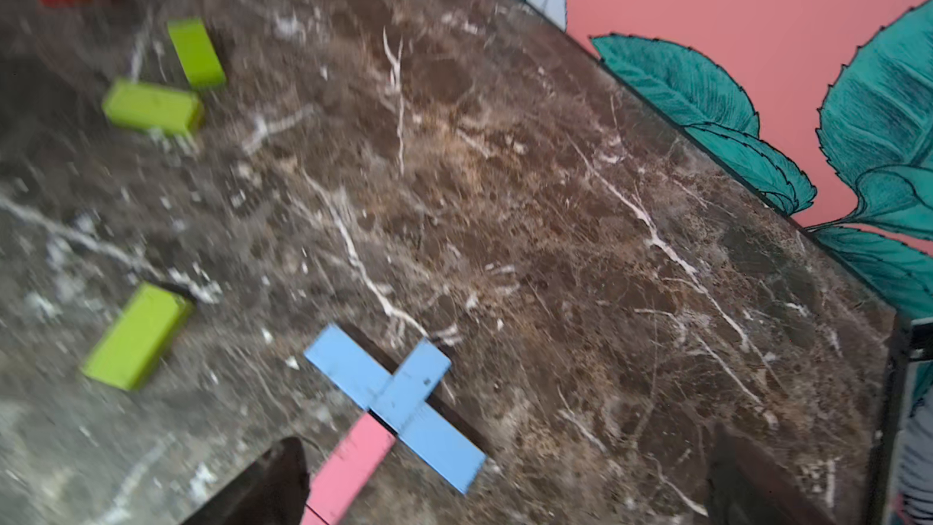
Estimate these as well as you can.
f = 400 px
Moving from the pink block located at (x=357, y=456) to the lime green block located at (x=120, y=362), does the horizontal pixel coordinate increase?
no
Rotate the picture so its left edge becomes the top. Is the lime green block located at (x=120, y=362) now above or below the light blue block located at (x=420, y=372)?
above
After rotating the image 180 degrees, would the pink block located at (x=357, y=456) be shown lower than the lime green block located at (x=120, y=362)?
no
Suppose the pink block located at (x=357, y=456) were carried across to the other side of the gripper. Would the gripper then be to the left of it, as the camera sees it?
yes
